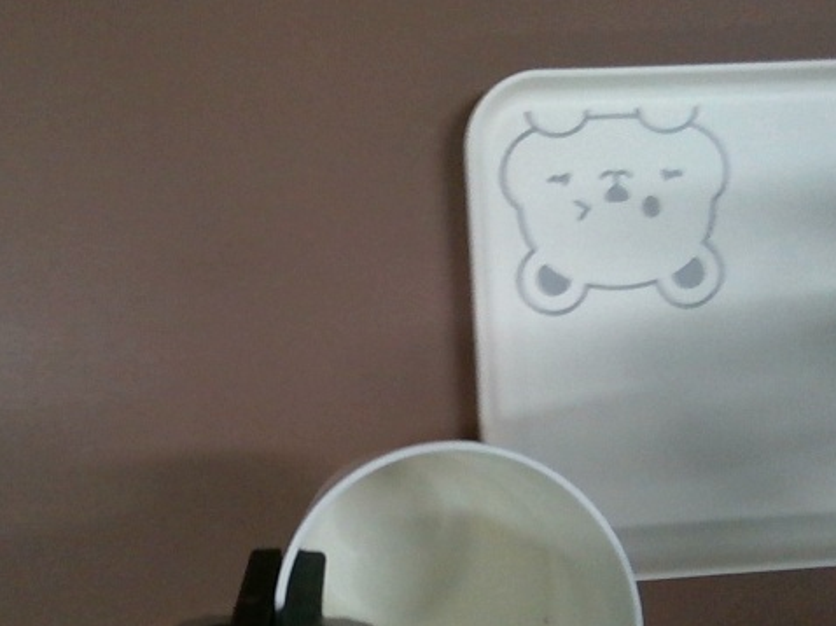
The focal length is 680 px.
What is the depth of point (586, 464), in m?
0.297
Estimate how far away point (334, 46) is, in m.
0.296
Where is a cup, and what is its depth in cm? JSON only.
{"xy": [459, 542], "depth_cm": 21.3}
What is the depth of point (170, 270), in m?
0.293
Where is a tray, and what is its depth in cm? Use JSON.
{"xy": [677, 219], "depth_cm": 29.9}
